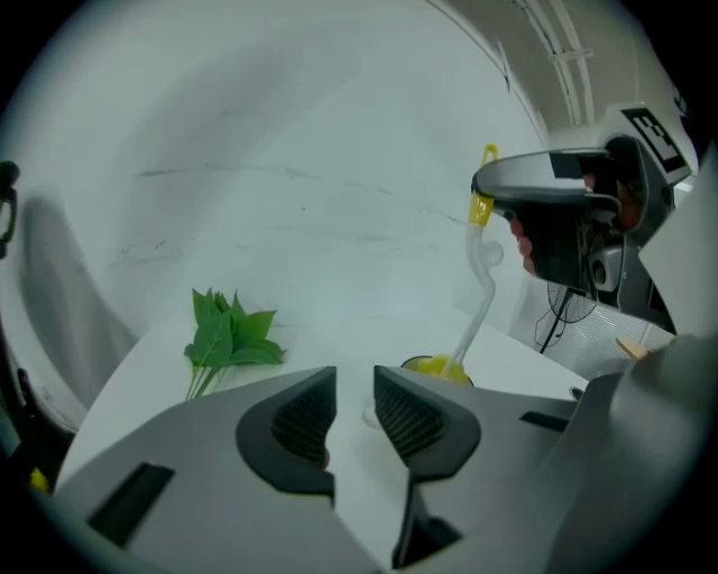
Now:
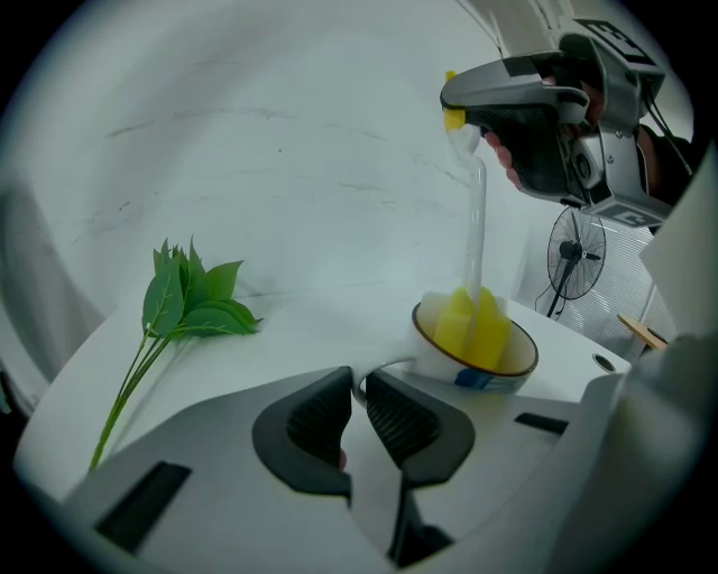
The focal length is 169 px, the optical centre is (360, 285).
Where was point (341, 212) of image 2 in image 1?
[354, 259]
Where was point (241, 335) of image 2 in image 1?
[271, 365]
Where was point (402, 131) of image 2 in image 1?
[409, 182]
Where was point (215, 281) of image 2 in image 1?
[254, 324]
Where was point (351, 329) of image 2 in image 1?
[359, 361]
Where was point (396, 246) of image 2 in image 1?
[400, 284]
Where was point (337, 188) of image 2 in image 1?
[351, 240]
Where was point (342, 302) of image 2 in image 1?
[352, 335]
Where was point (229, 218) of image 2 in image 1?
[259, 265]
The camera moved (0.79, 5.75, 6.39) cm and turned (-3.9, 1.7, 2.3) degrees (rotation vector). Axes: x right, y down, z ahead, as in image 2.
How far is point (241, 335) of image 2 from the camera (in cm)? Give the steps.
Same point in image 1: (271, 365)
Lens distortion: too large to triangulate
Depth by eye ~ 20.1 cm
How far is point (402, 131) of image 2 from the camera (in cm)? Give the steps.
Same point in image 1: (409, 182)
Lens distortion: too large to triangulate
Depth by eye ~ 29.4 cm
